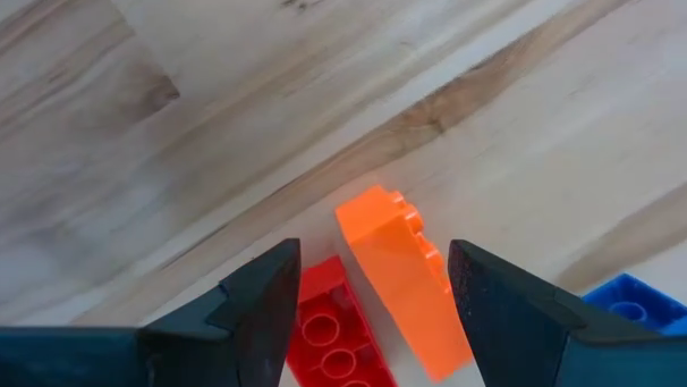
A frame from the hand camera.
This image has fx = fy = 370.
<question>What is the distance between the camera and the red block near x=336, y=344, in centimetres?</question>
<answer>13.1 centimetres.</answer>
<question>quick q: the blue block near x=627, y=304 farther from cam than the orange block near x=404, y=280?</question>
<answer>Yes.</answer>
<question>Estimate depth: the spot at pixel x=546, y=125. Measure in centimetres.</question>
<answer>14.2 centimetres.</answer>
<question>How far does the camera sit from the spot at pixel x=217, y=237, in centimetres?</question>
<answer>13.6 centimetres.</answer>
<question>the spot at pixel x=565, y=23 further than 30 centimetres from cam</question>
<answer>No.</answer>
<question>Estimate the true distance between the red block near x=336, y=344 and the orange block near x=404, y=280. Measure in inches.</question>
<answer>1.4 inches.</answer>
